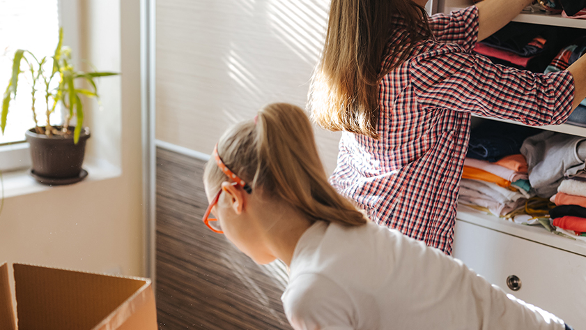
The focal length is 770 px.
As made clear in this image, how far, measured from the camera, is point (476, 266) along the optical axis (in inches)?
75.4

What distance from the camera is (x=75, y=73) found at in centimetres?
245

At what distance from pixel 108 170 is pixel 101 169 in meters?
0.03

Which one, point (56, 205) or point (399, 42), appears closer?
point (399, 42)

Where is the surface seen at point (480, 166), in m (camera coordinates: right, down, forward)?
(0.45, 0.00, 1.94)

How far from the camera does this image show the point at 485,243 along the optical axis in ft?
6.21

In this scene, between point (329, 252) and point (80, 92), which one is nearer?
point (329, 252)

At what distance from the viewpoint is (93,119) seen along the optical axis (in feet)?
8.57

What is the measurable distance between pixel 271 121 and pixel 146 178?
161 cm

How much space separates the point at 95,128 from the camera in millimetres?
2612

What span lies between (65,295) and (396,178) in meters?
0.82

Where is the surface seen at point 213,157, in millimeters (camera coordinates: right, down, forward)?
(-114, -11, 1102)

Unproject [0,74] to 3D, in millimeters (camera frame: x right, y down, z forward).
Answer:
(-942, -294, 2413)

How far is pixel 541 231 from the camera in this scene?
71.9 inches

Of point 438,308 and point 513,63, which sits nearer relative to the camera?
point 438,308

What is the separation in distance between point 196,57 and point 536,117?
1.13 m

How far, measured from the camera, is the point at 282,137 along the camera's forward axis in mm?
1049

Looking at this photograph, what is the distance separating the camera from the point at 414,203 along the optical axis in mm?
1638

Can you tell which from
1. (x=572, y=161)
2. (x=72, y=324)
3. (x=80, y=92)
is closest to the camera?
(x=72, y=324)

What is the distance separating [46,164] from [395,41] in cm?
126

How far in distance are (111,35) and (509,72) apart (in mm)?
1403

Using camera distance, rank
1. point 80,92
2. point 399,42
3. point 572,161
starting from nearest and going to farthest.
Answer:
point 399,42
point 572,161
point 80,92

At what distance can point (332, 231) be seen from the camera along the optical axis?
107 cm
